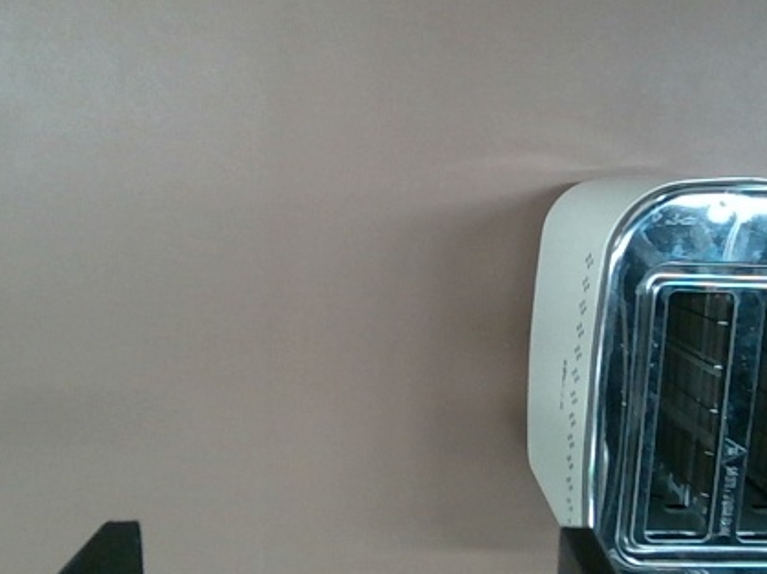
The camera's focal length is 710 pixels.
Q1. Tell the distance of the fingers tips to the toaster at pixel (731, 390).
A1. The gap from the gripper tips to the toaster at pixel (731, 390) is around 28.4 cm.

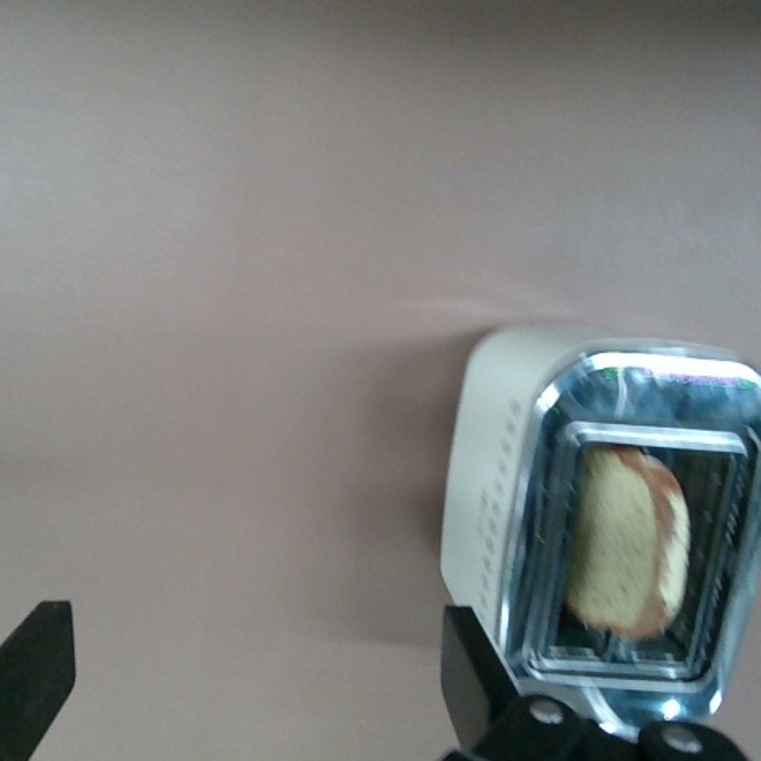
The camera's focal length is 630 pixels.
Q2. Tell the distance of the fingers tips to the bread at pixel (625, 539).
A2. The gap from the gripper tips to the bread at pixel (625, 539) is around 27.5 cm.

